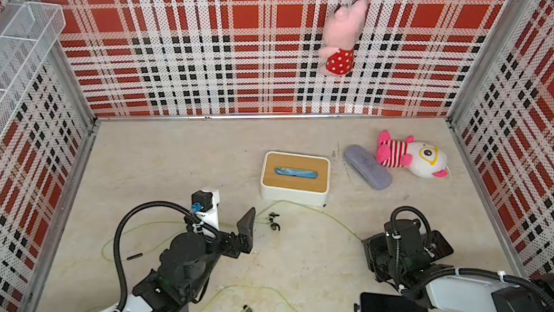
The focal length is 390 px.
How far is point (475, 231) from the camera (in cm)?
98.0
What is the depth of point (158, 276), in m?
0.64
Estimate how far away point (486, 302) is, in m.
0.53
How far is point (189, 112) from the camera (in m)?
1.28
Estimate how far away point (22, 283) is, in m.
0.93
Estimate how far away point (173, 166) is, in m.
1.13
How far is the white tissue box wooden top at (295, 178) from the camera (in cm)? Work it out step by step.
Actual span ~ 18.7 cm
Edges: (260, 172), (330, 183)
Span in pixels = sqrt((330 - 260)**2 + (183 - 172)**2) = 71 px
Depth = focal length * actual span / span in pixels = 390 * 18.7 / 71 = 102.7 cm
